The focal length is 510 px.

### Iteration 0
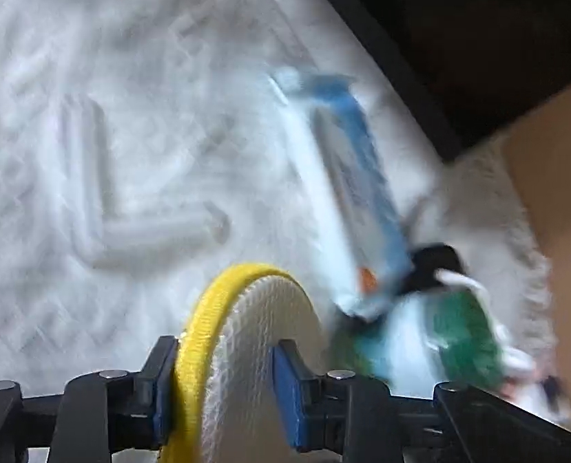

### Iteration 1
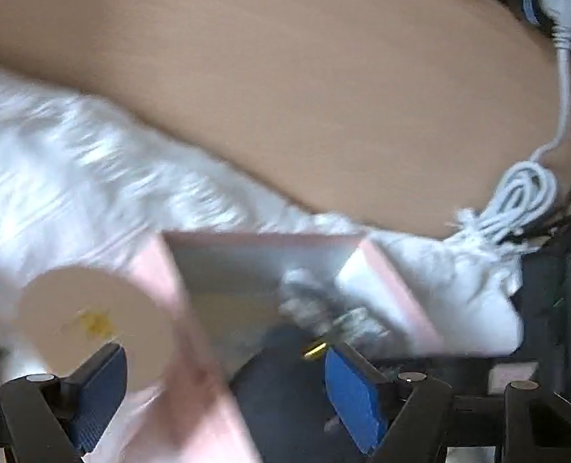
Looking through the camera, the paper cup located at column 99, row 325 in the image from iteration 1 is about 20.7 cm away.
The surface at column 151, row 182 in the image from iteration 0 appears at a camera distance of 19.5 cm.
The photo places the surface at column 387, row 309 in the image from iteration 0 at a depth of 28.7 cm.
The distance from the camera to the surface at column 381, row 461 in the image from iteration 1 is 7.3 cm.
